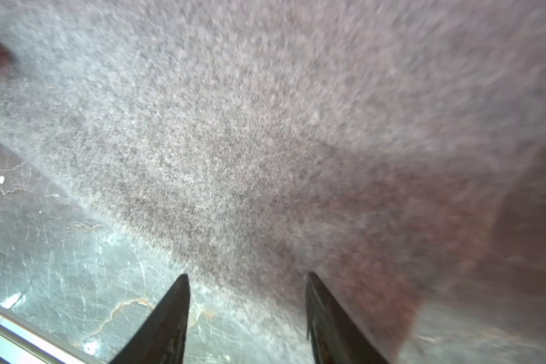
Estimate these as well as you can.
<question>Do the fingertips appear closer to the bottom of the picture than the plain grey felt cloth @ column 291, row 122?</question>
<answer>Yes.</answer>
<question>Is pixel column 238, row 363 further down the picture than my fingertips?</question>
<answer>Yes.</answer>
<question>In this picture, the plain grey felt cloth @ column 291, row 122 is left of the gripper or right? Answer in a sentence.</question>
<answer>Measured against the claw, the plain grey felt cloth @ column 291, row 122 lies right.</answer>
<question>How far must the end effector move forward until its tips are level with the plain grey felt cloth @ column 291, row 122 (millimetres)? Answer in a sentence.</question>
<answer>In the pointing direction, the distance still to close between the jaws and the plain grey felt cloth @ column 291, row 122 is 54 mm.</answer>
